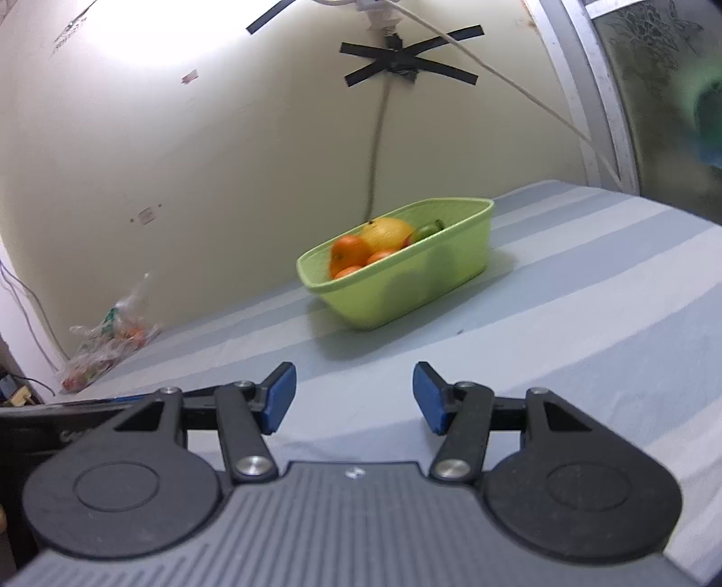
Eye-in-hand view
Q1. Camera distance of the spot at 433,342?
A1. The camera is 0.212 metres from the spot at 433,342.

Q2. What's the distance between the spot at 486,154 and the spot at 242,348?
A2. Around 0.423 metres, point to point.

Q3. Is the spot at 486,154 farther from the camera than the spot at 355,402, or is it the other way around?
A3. The farther one is the spot at 486,154.

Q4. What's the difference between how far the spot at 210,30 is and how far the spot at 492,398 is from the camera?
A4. About 0.284 metres further away.

